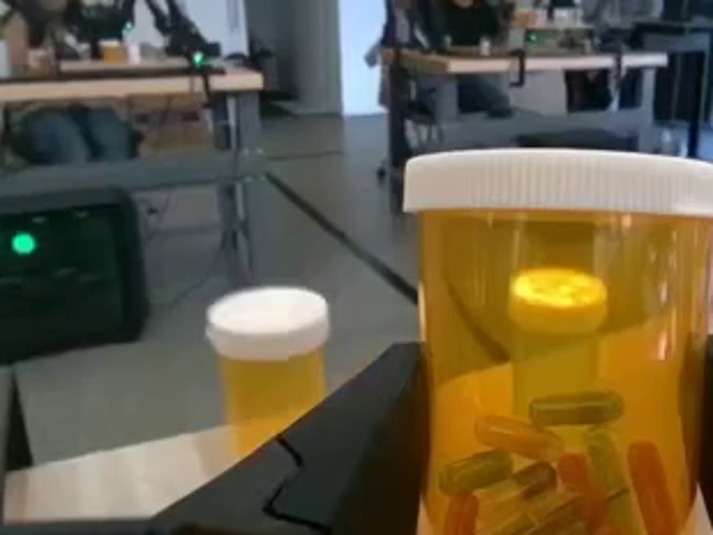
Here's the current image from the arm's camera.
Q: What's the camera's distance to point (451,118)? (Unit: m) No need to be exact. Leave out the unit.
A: 3.3
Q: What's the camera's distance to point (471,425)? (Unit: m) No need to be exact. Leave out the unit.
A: 0.1
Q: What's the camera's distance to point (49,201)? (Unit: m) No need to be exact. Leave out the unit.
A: 2.5
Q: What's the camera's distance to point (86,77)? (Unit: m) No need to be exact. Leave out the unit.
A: 2.6
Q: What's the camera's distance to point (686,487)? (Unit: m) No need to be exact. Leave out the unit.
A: 0.1
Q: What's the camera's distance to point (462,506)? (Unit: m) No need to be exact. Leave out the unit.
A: 0.1
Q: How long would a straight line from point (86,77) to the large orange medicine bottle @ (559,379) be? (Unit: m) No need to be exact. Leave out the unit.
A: 2.7
